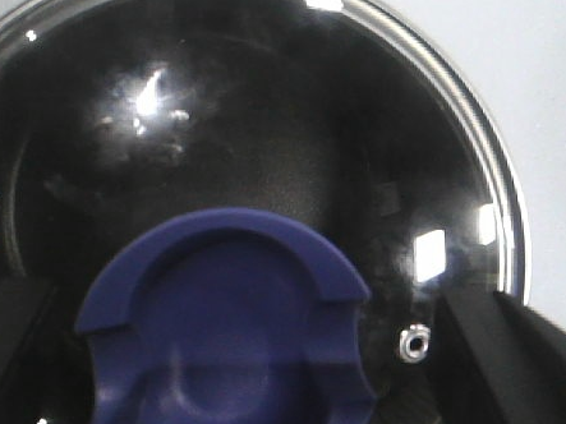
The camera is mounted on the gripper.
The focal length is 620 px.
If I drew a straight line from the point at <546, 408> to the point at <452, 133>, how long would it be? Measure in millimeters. That's roughly 95 millimeters.
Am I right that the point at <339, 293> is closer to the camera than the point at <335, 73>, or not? yep
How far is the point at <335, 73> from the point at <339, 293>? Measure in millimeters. ~63 millimeters
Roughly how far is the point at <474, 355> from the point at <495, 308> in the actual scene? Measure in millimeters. They're about 13 millimeters apart.
